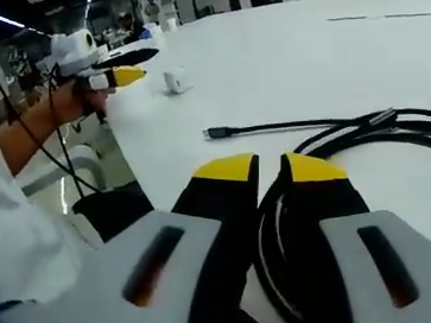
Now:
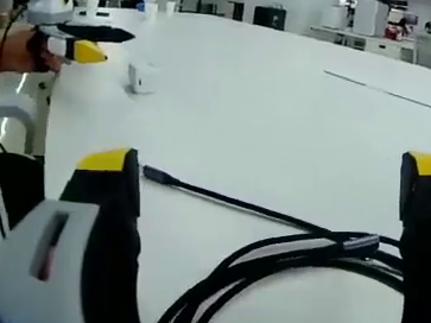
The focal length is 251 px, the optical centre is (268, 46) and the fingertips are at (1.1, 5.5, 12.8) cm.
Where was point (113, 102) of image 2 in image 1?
[163, 109]
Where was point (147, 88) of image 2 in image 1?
[186, 85]
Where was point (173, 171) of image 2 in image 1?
[230, 127]
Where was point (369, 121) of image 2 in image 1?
[377, 42]
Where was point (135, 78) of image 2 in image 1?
[173, 82]
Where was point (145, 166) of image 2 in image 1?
[208, 129]
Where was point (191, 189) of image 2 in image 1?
[247, 130]
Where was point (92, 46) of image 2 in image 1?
[129, 68]
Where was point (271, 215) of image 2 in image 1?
[307, 124]
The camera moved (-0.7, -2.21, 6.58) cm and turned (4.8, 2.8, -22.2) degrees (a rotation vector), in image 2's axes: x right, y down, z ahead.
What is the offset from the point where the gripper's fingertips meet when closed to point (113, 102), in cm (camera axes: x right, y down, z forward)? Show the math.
In image 1: (163, 109)
Lens distortion: too large to triangulate
Estimated depth ≈ 26.9 cm
Right of the camera ≈ -19.7 cm
Down from the camera ≈ 7.1 cm
From the fingertips = (right, down, depth) - fingertips = (-19.7, 7.1, 26.9) - (1.1, 5.5, 12.8) = (-20.8, 1.6, 14.1) cm
Between the fingers? no
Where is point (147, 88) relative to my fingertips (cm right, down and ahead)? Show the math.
In image 1: (186, 85)
Lens distortion: too large to triangulate
Estimated depth ≈ 32.0 cm
Right of the camera ≈ -17.0 cm
Down from the camera ≈ 5.9 cm
From the fingertips = (right, down, depth) - fingertips = (-17.0, 5.9, 32.0) - (1.1, 5.5, 12.8) = (-18.1, 0.4, 19.2) cm
Between the fingers? no
